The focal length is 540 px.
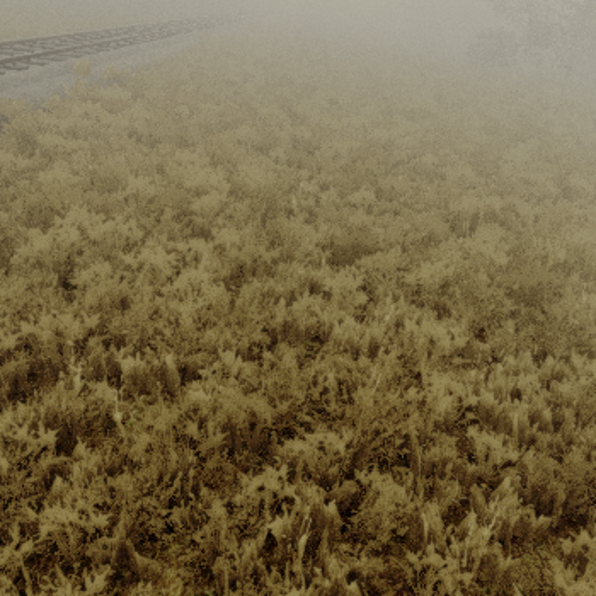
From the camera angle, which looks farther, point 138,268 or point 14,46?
point 14,46

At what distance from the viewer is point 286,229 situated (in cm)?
686

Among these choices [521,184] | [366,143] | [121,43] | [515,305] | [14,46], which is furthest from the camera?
[121,43]

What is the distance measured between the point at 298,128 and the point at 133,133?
3.51 meters

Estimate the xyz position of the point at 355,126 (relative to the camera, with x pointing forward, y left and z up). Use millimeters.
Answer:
(13520, -1471, 4445)

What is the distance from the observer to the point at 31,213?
23.8 ft

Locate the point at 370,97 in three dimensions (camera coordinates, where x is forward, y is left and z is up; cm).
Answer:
(1782, -248, 692)

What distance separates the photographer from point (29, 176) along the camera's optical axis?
8.94 m

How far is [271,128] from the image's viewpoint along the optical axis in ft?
37.4

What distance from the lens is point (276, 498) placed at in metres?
4.15

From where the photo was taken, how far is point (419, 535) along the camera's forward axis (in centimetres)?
390

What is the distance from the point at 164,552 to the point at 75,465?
864 mm

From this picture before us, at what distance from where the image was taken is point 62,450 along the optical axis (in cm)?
456

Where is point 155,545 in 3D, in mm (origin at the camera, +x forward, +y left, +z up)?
(3774, 823, -1452)

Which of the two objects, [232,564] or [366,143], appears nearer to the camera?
[232,564]

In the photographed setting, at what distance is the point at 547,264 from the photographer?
6988 mm

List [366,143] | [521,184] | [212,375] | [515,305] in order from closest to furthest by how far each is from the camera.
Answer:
1. [212,375]
2. [515,305]
3. [521,184]
4. [366,143]

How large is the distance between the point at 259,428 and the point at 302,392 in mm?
608

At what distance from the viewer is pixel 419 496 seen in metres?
3.86

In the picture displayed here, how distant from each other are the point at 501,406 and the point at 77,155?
7952 mm

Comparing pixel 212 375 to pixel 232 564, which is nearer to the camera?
pixel 232 564

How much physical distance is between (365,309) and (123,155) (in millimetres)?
5654
